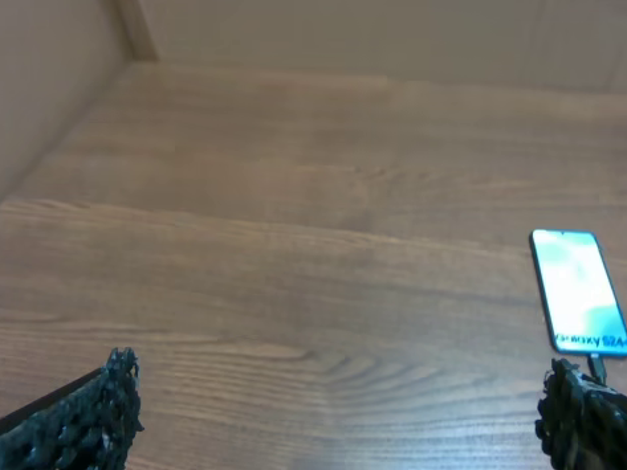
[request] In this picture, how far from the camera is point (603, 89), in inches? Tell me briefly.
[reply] The z-distance from the camera to point (603, 89) is 27.4in.
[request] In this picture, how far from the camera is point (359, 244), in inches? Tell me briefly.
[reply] The z-distance from the camera to point (359, 244) is 20.4in.
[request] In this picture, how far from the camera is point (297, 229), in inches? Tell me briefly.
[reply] The z-distance from the camera to point (297, 229) is 21.3in.
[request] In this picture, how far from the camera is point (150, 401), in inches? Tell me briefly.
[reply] The z-distance from the camera to point (150, 401) is 16.4in.
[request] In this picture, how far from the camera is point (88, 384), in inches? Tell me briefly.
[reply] The z-distance from the camera to point (88, 384) is 3.2in.
